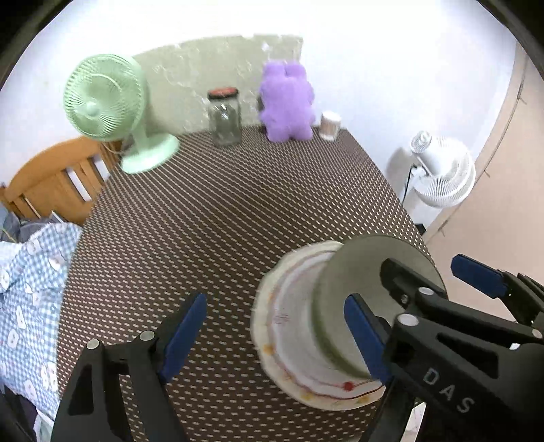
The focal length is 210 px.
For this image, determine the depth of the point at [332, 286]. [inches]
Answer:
roughly 5.9 inches
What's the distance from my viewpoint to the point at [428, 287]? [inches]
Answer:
roughly 3.1 inches
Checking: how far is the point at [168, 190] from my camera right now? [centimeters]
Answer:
roughly 37.9 centimeters
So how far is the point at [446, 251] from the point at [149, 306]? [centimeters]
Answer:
roughly 148.3 centimeters
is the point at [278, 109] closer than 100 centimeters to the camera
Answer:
yes
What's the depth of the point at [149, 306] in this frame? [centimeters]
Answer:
roughly 24.6 centimeters
